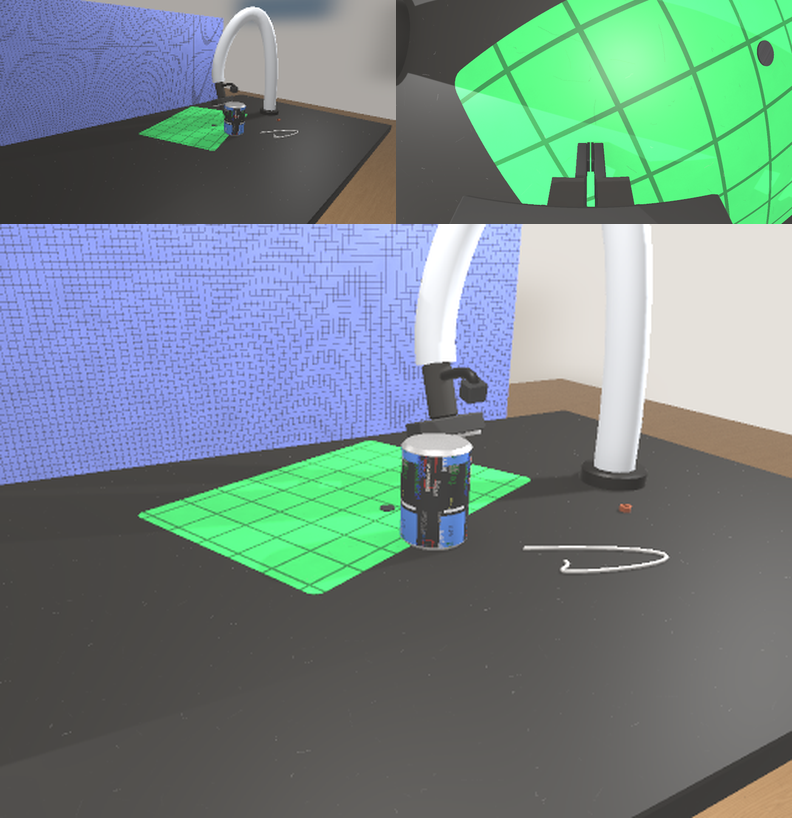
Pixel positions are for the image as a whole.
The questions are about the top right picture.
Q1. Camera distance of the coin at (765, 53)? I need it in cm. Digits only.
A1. 10.6

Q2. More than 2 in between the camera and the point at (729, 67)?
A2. Yes

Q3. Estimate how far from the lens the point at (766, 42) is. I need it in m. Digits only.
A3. 0.104

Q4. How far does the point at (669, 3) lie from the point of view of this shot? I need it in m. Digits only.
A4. 0.105

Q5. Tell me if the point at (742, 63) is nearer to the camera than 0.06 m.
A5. No

